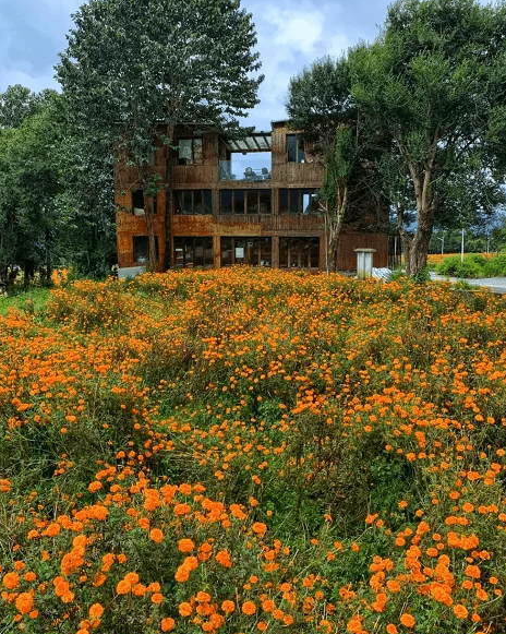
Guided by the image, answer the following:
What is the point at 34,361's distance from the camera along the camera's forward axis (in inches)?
231

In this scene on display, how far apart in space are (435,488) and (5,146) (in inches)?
1201

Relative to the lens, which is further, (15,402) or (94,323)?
(94,323)

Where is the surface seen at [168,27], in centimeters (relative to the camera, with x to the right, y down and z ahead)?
(-437, -1495, 2230)

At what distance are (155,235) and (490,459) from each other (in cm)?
2686

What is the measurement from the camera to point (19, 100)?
41.6 metres

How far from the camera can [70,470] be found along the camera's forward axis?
14.5 feet

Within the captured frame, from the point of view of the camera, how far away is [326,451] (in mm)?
4595

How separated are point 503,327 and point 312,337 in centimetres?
376

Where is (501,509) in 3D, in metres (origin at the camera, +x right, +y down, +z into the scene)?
(1.90, 1.47, 3.27)

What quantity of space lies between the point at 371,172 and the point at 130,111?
14.1 meters

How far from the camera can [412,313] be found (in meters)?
10.2

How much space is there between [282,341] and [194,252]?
22.3 m

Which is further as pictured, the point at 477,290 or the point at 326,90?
the point at 326,90

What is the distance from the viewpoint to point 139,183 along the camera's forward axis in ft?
86.8

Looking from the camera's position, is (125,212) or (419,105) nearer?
(419,105)

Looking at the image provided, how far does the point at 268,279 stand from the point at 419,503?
36.2 ft

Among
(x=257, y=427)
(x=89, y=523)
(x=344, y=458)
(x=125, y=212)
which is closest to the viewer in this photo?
(x=89, y=523)

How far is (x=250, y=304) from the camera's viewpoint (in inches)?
451

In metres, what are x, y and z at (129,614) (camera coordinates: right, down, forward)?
(-0.69, 1.66, 2.40)

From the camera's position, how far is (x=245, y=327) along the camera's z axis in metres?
8.96

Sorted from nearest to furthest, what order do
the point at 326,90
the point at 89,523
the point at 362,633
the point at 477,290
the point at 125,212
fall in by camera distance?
the point at 362,633 < the point at 89,523 < the point at 477,290 < the point at 326,90 < the point at 125,212

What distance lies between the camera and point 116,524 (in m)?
3.02
